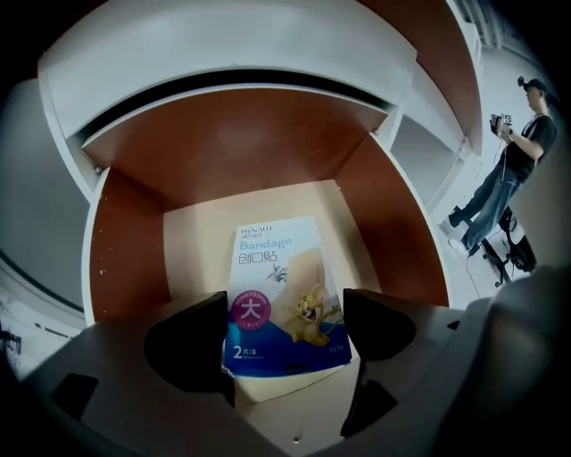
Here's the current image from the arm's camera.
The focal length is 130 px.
Question: Is the open drawer at (398, 232) or the spot at (290, 109) the nearer one?
Answer: The spot at (290, 109).

Question: Estimate the distance from the camera to the bandage box at (278, 277).
Answer: 9.7 cm.

Question: What's the spatial distance between the bandage box at (278, 277) and the open drawer at (398, 232)?
Answer: 14.7 cm.

Question: Estimate the camera's range to the spot at (318, 336).
Answer: 7.1 cm.

Question: Of the two, the spot at (205, 145) and the spot at (261, 156), which is closest to the camera?
Answer: The spot at (205, 145).

Question: In this image, is the spot at (205, 201) over 40 cm away from the camera?
Answer: No.

Question: Check which of the spot at (357, 196) and the spot at (386, 189) is farther from the camera.
Answer: The spot at (357, 196).

